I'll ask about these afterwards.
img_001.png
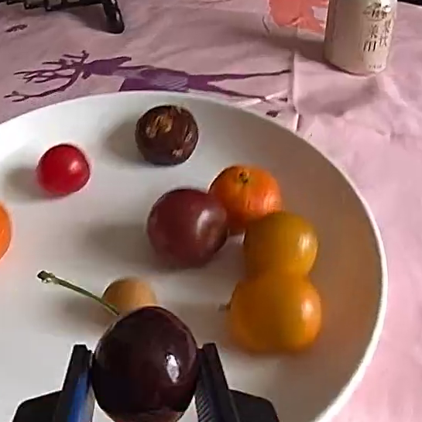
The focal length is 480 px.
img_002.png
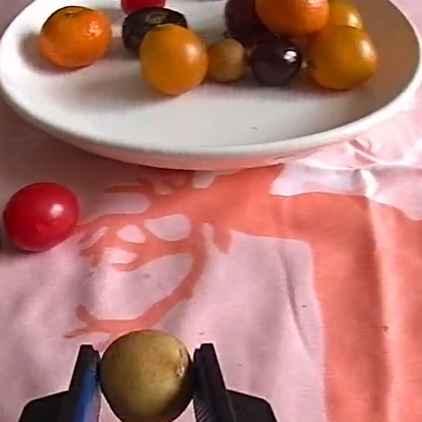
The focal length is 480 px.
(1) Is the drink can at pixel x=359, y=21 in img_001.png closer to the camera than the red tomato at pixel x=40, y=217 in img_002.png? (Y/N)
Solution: N
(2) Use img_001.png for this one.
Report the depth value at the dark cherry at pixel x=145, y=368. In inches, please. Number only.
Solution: 4.1
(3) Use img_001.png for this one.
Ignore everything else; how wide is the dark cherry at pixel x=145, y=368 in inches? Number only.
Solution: 1.0
